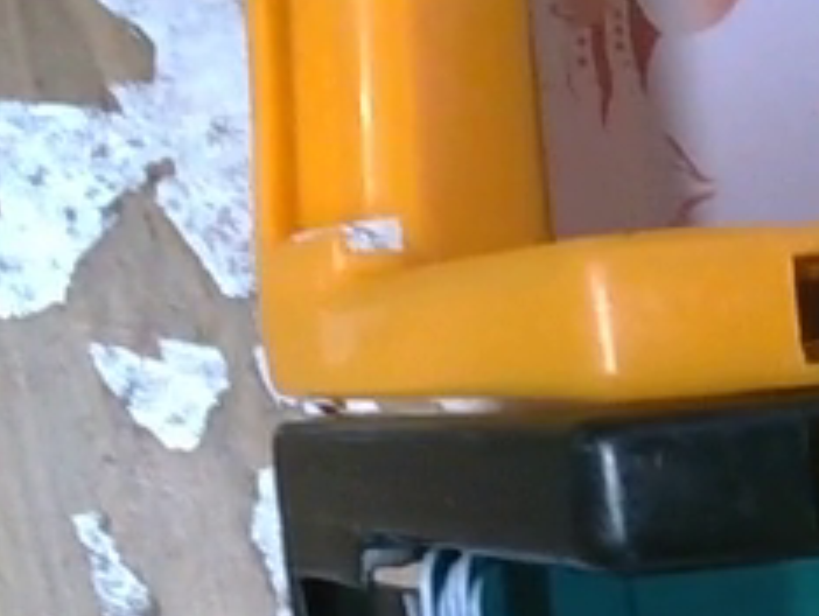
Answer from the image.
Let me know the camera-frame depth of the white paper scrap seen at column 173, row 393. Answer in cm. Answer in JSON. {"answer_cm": 17.1}
